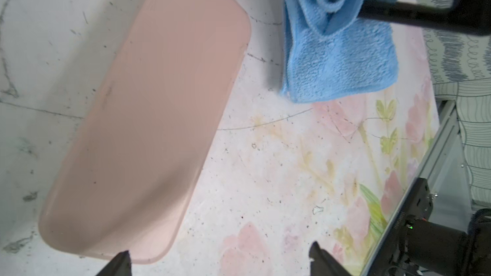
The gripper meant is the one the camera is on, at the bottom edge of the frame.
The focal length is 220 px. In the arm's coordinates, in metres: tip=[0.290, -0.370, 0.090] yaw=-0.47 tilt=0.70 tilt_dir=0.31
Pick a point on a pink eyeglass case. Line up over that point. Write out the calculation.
Pink eyeglass case: at (149, 111)
Spot straight below the gripper: (182, 227)
Error right in the image ≈ -0.021 m
Error up in the image ≈ 0.064 m
Image right, in the arm's axes = (cos(yaw), sin(yaw)) = (cos(-0.47), sin(-0.47)) = (0.892, -0.453)
Image up, in the arm's axes = (-sin(yaw), cos(yaw)) = (0.453, 0.892)
Move = error right · image right + error up · image up = -0.021 · (0.892, -0.453) + 0.064 · (0.453, 0.892) = (0.010, 0.067) m
Goal = tip + move = (0.290, -0.370) + (0.010, 0.067) = (0.300, -0.303) m
Distance to move = √(0.010² + 0.067²) = 0.068 m
Lined up to begin with (within 0.02 m)? 0.068 ≥ 0.02, so no
